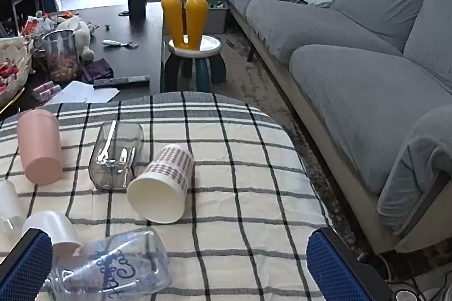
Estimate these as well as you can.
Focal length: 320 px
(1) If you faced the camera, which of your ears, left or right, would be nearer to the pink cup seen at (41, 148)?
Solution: Right.
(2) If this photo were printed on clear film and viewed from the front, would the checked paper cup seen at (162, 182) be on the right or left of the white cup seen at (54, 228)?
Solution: Right.
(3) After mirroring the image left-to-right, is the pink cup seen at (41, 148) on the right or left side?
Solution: Right.
